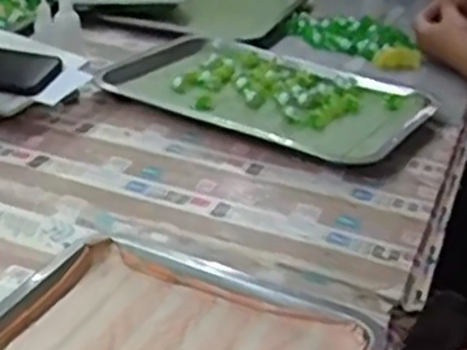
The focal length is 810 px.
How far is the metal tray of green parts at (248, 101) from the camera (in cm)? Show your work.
Endpoints: (120, 63), (409, 136)
Physical span ≈ 33.9 cm
Span in the image = √((409 - 120)² + (136 - 63)²) = 298 px
Depth = focal length · physical span / span in the image = 810 · 33.9 / 298 = 92.1 cm
